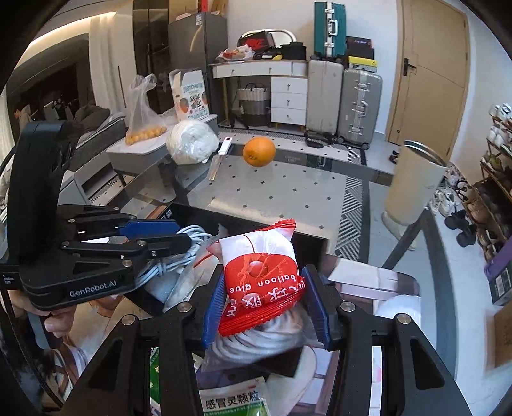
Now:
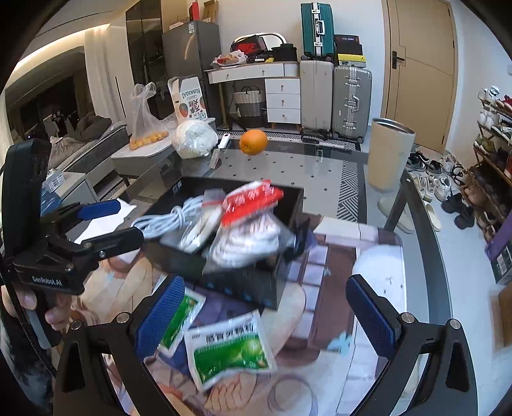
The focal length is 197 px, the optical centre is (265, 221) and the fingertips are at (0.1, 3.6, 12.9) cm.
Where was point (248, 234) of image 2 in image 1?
[262, 331]
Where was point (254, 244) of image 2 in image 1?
[268, 346]
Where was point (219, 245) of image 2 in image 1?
[224, 342]
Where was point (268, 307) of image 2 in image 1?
[274, 373]
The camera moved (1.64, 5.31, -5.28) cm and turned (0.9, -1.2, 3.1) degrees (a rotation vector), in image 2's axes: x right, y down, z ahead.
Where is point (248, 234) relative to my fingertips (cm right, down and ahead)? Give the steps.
In image 1: (262, 331)
Lens distortion: too large to triangulate
Estimated depth ~ 15.1 cm
Right of the camera = (x - centre x) * depth / focal length = (248 - 265) * 15.1 / 197 = -1.3 cm
Down from the camera = (y - centre y) * depth / focal length = (234 - 221) * 15.1 / 197 = 1.0 cm
From the fingertips = (right, down, depth) - fingertips = (-1.3, 1.0, 15.1) - (0.1, 3.6, 12.9) = (-1.4, -2.6, 2.2) cm
Would closing now pinch that exact spot? no
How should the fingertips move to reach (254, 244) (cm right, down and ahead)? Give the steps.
In image 1: (268, 346)
Lens distortion: too large to triangulate
Estimated depth ~ 14.5 cm
Right of the camera = (x - centre x) * depth / focal length = (254 - 265) * 14.5 / 197 = -0.8 cm
Down from the camera = (y - centre y) * depth / focal length = (244 - 221) * 14.5 / 197 = 1.7 cm
From the fingertips = (right, down, depth) - fingertips = (-0.8, 1.7, 14.5) - (0.1, 3.6, 12.9) = (-0.9, -1.9, 1.6) cm
Would closing now pinch that exact spot? no
